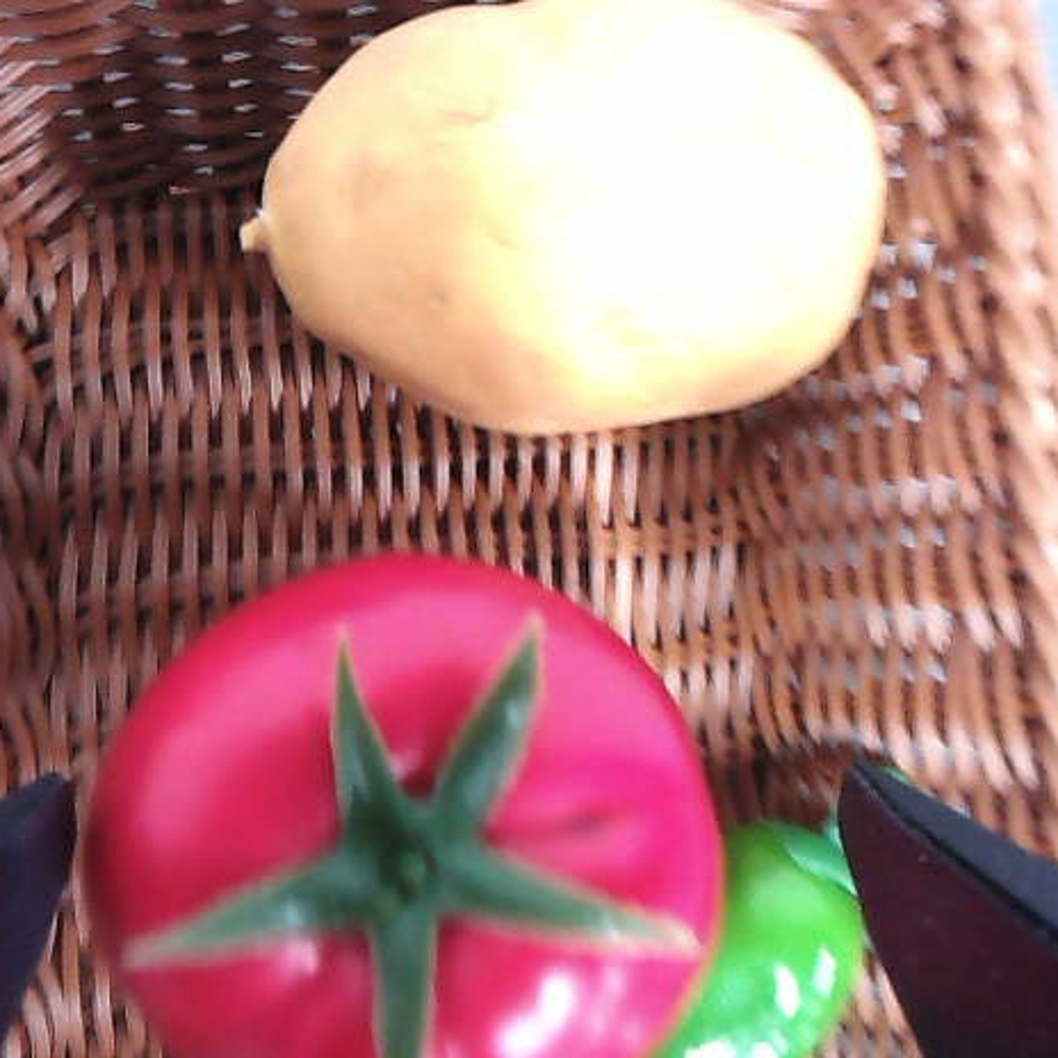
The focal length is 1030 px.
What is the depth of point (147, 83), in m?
0.172
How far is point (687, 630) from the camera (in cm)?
20.0
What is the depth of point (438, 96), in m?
0.133
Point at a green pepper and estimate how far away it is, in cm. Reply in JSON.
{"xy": [764, 967], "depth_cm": 16.4}
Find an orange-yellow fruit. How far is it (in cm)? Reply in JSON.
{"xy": [593, 206], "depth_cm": 13.5}
